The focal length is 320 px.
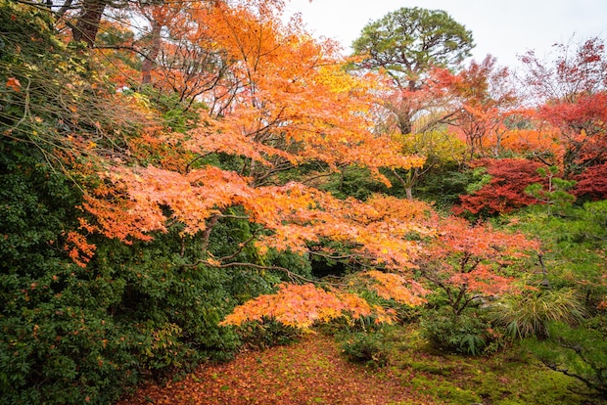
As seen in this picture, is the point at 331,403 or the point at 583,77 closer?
the point at 331,403

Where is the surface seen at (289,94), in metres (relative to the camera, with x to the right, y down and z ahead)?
(-0.22, -1.69, 5.07)

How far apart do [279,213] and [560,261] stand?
6.72m

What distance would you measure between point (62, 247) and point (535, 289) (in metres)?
8.22

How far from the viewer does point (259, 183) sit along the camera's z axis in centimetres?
677

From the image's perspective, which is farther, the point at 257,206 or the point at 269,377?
the point at 269,377

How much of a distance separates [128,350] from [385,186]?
12.4 metres

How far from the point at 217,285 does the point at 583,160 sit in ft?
41.8

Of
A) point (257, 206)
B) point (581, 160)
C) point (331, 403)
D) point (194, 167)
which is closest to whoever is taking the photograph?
point (257, 206)

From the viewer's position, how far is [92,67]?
562cm

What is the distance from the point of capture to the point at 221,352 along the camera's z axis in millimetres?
6776

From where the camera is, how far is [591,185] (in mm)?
10270

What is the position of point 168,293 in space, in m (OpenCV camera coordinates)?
(-2.48, 1.69, 5.98)

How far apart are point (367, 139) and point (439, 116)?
317 inches

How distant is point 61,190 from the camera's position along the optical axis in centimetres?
440

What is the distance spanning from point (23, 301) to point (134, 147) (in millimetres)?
2937

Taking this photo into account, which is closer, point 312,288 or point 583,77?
point 312,288

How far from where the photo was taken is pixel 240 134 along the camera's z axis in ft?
17.7

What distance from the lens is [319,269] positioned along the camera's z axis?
12.5 m

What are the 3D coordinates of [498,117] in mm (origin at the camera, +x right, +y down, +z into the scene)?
(7988, -3464, 13305)

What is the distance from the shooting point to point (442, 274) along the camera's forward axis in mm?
7655

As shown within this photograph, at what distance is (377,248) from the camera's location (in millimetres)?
4605

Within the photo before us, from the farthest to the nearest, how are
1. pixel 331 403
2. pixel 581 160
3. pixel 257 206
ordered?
pixel 581 160 > pixel 331 403 > pixel 257 206
